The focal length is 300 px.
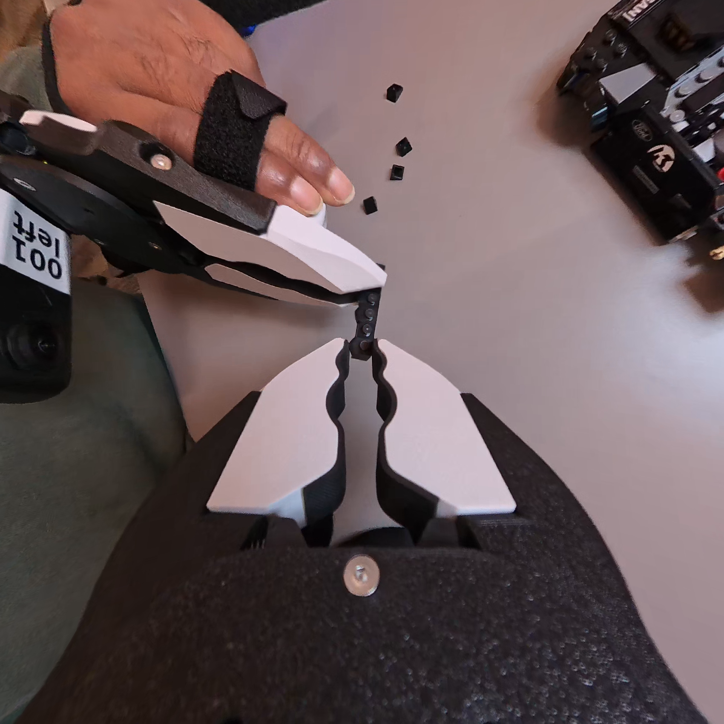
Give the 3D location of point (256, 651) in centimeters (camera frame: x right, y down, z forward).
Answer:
(-1.5, 4.0, 4.2)

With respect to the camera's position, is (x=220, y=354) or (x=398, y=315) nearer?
(x=398, y=315)

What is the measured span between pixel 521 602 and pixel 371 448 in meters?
0.174

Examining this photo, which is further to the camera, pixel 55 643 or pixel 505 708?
pixel 55 643

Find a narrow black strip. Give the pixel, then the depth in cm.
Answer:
[366,322], 14.2 cm

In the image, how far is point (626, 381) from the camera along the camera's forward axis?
0.161m

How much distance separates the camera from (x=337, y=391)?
0.099 meters

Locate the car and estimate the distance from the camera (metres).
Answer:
(650, 129), 0.136 metres

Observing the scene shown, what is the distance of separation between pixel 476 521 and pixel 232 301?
10.22 inches

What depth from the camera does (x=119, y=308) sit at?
0.926ft

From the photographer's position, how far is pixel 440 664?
0.041 m

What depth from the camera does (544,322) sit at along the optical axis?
0.175 metres

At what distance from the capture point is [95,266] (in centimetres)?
31.1

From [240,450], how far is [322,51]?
11.62 inches

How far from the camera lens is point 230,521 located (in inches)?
2.41

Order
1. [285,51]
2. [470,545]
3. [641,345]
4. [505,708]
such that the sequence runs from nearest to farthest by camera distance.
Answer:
[505,708] < [470,545] < [641,345] < [285,51]

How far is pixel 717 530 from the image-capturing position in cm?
14.8

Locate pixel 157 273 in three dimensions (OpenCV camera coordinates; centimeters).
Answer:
(-20.4, -8.8, 30.3)

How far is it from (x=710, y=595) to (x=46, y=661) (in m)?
0.364

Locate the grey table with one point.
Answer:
(490, 274)
